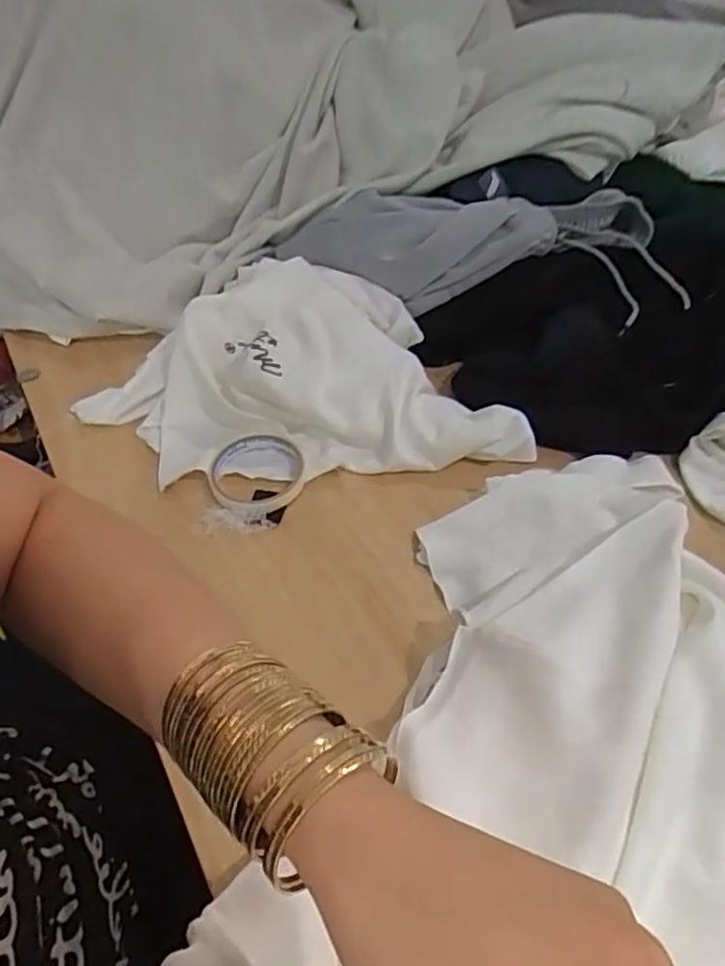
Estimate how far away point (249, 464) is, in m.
0.58
